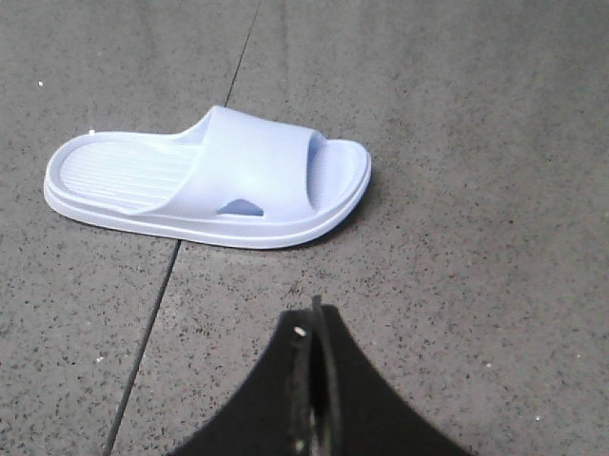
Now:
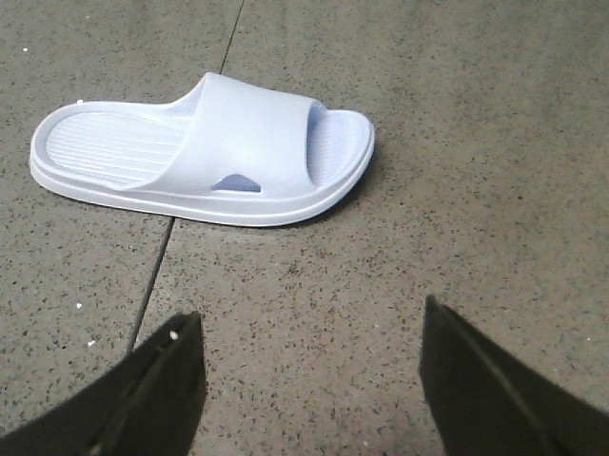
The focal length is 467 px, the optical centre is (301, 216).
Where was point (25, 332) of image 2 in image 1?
[36, 349]
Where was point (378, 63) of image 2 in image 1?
[374, 96]
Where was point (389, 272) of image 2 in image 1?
[386, 292]
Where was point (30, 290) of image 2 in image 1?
[42, 308]
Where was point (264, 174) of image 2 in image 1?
[266, 199]
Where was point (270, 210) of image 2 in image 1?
[272, 233]
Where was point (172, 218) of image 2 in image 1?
[178, 241]
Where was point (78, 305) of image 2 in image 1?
[87, 323]
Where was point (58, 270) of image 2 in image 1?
[69, 289]
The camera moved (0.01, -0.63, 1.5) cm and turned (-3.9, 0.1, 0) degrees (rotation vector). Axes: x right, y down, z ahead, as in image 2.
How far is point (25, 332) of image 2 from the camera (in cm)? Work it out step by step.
Same point in image 1: (36, 349)
Lens distortion: small
Without the rotation = (36, 349) rotated by (3.9, -0.1, 0) degrees = (39, 315)
Shift in y = 315 − 332 = -17 px
Pixels from centre = 315 − 216 = 99 px
Depth = (focal length × move down − pixels from centre × move ahead) / shift = (467 × (-0.63) − 99 × 1.5) / (-17) = (-294.21 − 148.5) / (-17) = -442.71 / (-17) = 26.0 cm
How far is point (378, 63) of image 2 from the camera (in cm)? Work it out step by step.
Same point in image 1: (374, 96)
Lens distortion: small
Without the rotation = (374, 96) rotated by (3.9, -0.1, 0) degrees = (375, 61)
Shift in x = 375 − 378 = -3 px, too small to triangulate
Depth ≈ 43.7 cm
